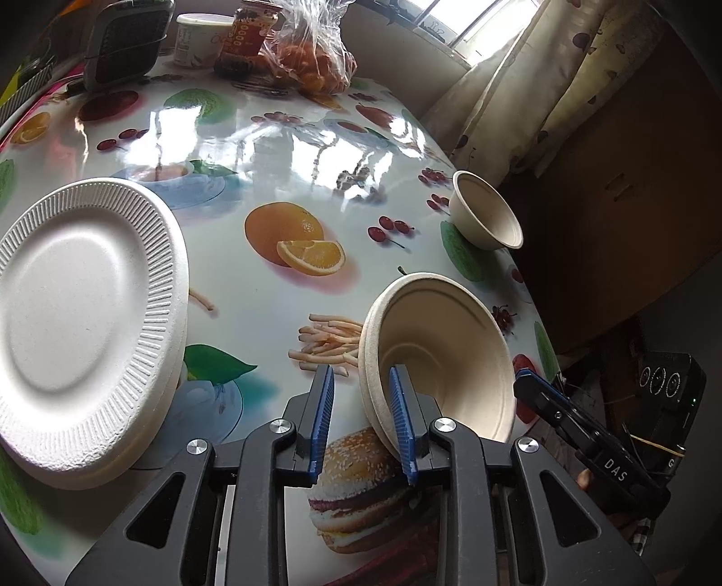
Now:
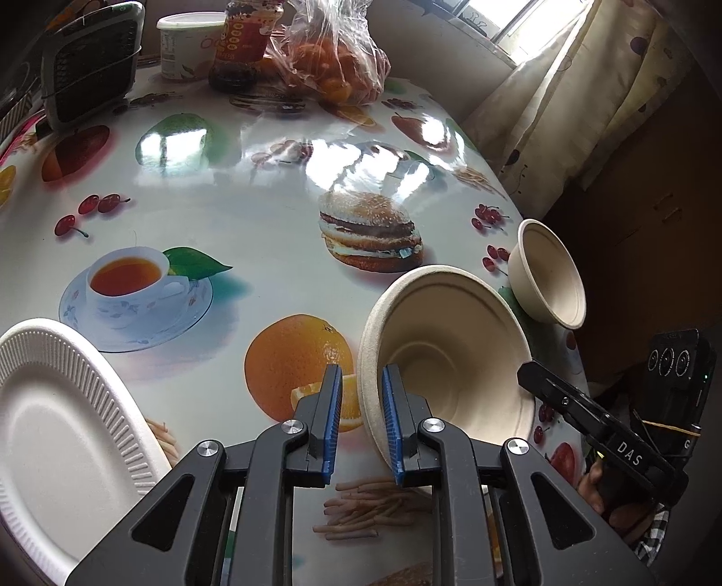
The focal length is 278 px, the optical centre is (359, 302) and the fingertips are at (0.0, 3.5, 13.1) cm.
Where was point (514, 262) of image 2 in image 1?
[453, 203]
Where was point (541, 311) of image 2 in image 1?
[483, 237]
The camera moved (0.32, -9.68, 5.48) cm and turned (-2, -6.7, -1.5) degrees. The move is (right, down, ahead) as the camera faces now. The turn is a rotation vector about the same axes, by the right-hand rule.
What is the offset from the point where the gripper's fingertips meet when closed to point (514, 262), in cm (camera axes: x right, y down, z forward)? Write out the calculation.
In image 1: (453, 203)
Lens distortion: too large to triangulate
Depth by eye: about 24.8 cm
Right of the camera: about 15.6 cm
Down from the camera: about -4.1 cm
Offset = (right, down, depth) - fingertips = (15.6, -4.1, 24.8) - (0.0, 3.5, 13.1) = (15.6, -7.6, 11.7) cm
Between the fingers? no
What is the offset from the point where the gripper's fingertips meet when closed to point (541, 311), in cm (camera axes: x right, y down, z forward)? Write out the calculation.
In image 1: (483, 237)
Lens distortion: too large to triangulate
Depth by eye: about 22.6 cm
Right of the camera: about 17.5 cm
Down from the camera: about 0.8 cm
Offset = (right, down, depth) - fingertips = (17.5, 0.8, 22.6) - (0.0, 3.5, 13.1) = (17.5, -2.7, 9.5) cm
Between the fingers? no
